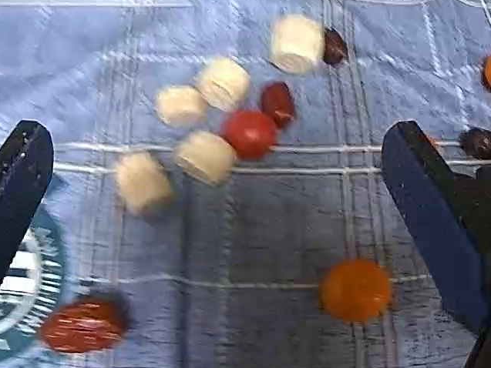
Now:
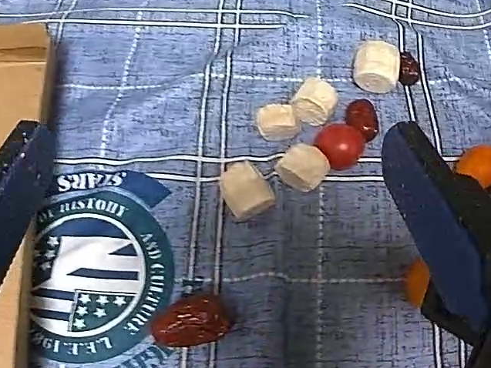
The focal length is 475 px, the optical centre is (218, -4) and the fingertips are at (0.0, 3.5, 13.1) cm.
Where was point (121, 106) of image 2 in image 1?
[22, 91]
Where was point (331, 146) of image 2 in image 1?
[238, 134]
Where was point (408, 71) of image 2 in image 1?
[334, 49]
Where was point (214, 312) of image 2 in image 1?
[107, 316]
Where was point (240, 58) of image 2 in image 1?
[148, 37]
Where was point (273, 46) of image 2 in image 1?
[183, 24]
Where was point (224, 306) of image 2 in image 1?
[118, 310]
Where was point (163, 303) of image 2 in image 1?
[56, 304]
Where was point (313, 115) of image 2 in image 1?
[222, 99]
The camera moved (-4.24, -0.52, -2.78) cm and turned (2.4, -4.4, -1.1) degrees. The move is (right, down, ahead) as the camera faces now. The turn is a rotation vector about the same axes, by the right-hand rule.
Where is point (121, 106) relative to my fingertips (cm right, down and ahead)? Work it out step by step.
In image 1: (22, 91)
Lens distortion: too large to triangulate
Depth ≈ 33.3 cm
Right of the camera ≈ -7.0 cm
Down from the camera ≈ 8.0 cm
From the fingertips = (right, down, depth) - fingertips = (-7.0, 8.0, 33.3) - (0.0, 3.5, 13.1) = (-7.0, 4.5, 20.2) cm
If I closed now, would that point be between the fingertips? no
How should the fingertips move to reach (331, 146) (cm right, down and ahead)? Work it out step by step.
In image 1: (238, 134)
Lens distortion: too large to triangulate
Depth ≈ 28.4 cm
Right of the camera ≈ 7.1 cm
Down from the camera ≈ 9.5 cm
From the fingertips = (right, down, depth) - fingertips = (7.1, 9.5, 28.4) - (0.0, 3.5, 13.1) = (7.1, 6.0, 15.3) cm
If I closed now, would that point be between the fingertips? no
